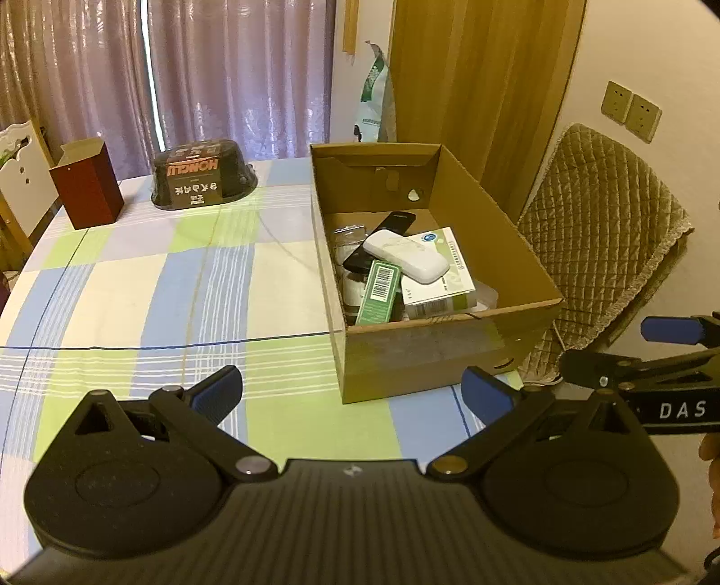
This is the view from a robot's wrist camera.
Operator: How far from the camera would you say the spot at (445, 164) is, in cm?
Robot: I'd say 48.4 cm.
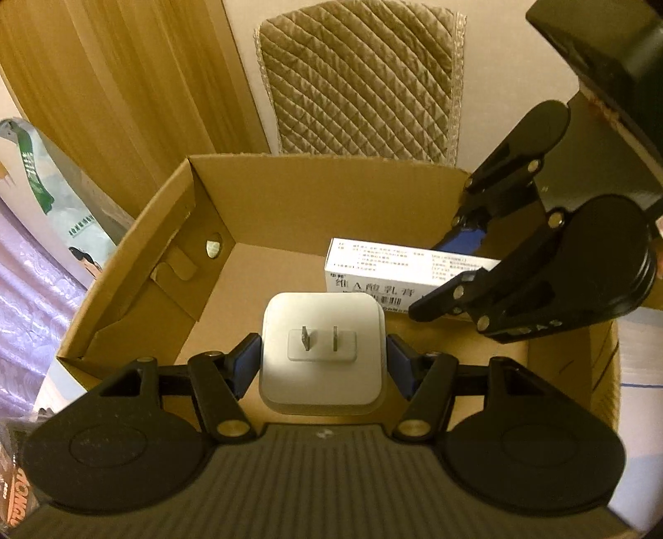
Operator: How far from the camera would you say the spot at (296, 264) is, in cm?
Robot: I'd say 32.5 cm.
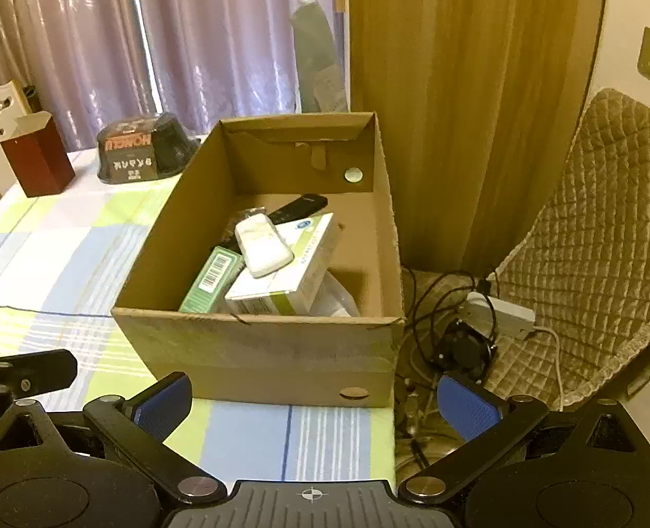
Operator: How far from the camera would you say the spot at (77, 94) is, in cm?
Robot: I'd say 141.7 cm.
